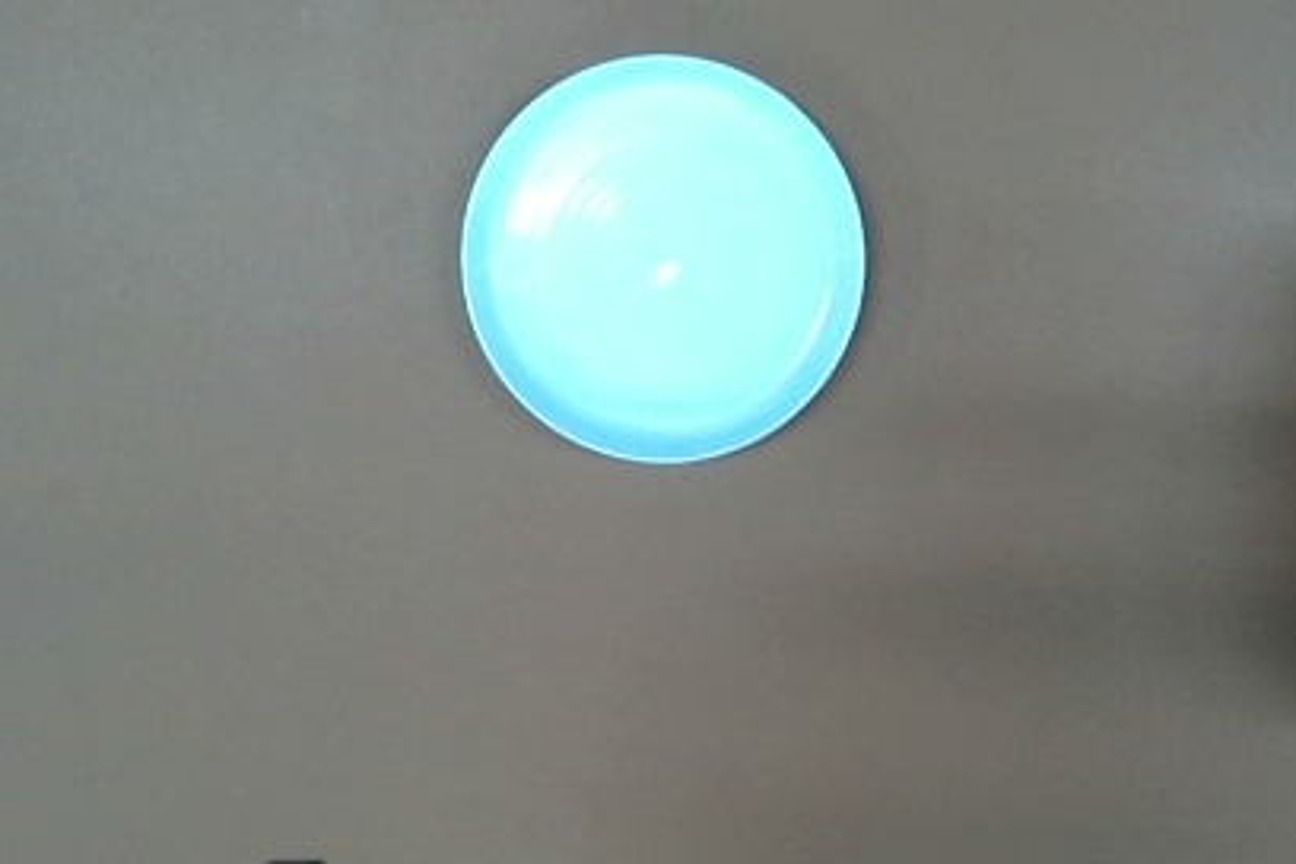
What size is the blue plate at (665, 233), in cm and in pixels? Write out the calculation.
Physical size ≈ 18.7 cm
Opposite edges: (662, 55), (662, 462)
Apparent size = 462 − 55 = 407 px
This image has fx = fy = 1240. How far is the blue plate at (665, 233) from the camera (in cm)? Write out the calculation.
Depth = focal length × physical size / apparent size = 1240 × 18.7 / 407 = 57.0 cm
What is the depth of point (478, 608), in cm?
61.2
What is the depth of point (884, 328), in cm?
59.8
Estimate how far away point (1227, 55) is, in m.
0.582
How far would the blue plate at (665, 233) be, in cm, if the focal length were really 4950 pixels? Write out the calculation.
Depth = focal length × physical size / apparent size = 4950 × 18.7 / 407 = 227.4 cm
